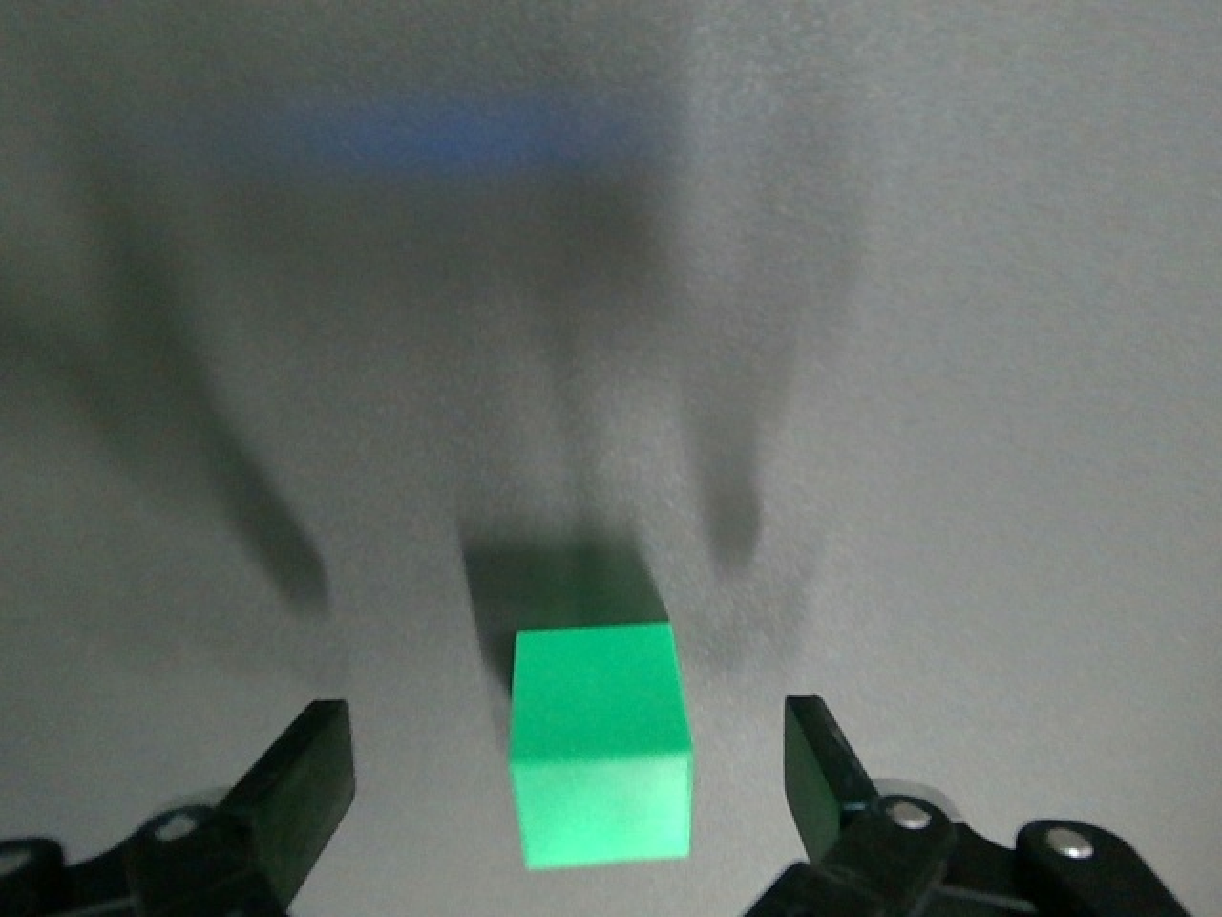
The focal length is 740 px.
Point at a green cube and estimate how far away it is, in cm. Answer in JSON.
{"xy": [600, 736], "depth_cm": 13.9}
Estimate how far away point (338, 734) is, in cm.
14.5
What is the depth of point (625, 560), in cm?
15.5
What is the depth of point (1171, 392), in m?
0.142
